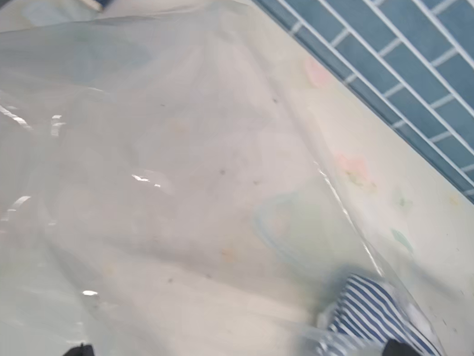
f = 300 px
distance left right from fingers to the bag at pixel (94, 144)?
a. left by 5.2 inches
b. right by 5.2 inches
Answer: a
